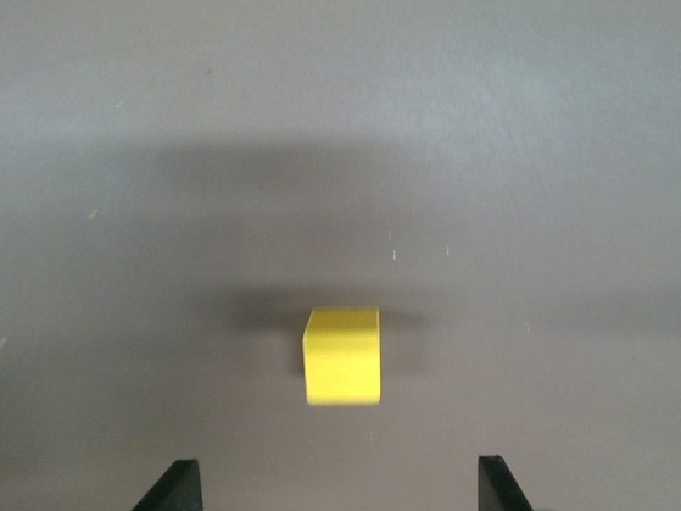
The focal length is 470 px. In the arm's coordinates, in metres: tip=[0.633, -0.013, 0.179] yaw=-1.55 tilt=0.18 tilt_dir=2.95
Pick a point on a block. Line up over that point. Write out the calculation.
Block: pixel (344, 354)
Going straight down, the gripper lands at: (363, 301)
Offset right in the image ≈ -0.010 m
Offset up in the image ≈ -0.018 m
Image right, in the arm's axes = (cos(yaw), sin(yaw)) = (cos(-1.55), sin(-1.55)) = (0.021, -1.000)
Image up, in the arm's axes = (-sin(yaw), cos(yaw)) = (1.000, 0.021)
Move = offset right × image right + offset up × image up = -0.010 × (0.021, -1.000) + (-0.018) × (1.000, 0.021) = (-0.018, 0.010) m
Target = tip + move = (0.633, -0.013) + (-0.018, 0.010) = (0.615, -0.003) m
Distance to move = √((-0.018)² + 0.010²) = 0.021 m
Lined up already (within 0.02 m)? 0.021 ≥ 0.02, so no
